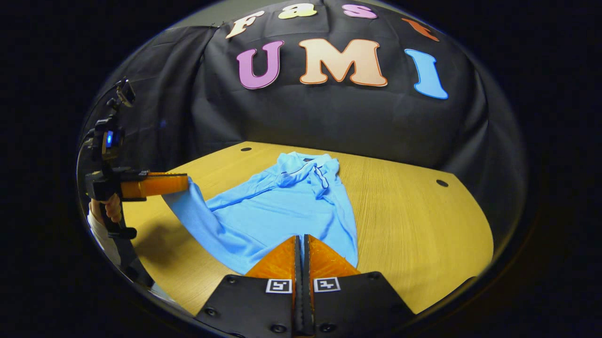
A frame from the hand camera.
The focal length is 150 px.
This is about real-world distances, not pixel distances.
Between the spot at pixel (297, 173) and the spot at pixel (327, 188), the distance is 0.110 m.
Seen from the camera, the spot at pixel (297, 173) lies at a depth of 0.416 m.
Of the spot at pixel (377, 226) and the spot at pixel (376, 100), the one farther from the camera is the spot at pixel (376, 100).
When the spot at pixel (327, 188) and the spot at pixel (329, 160) are compared by camera distance, the farther is the spot at pixel (329, 160).
Given the spot at pixel (200, 198) and the spot at pixel (362, 268), the farther one from the lens is the spot at pixel (200, 198).
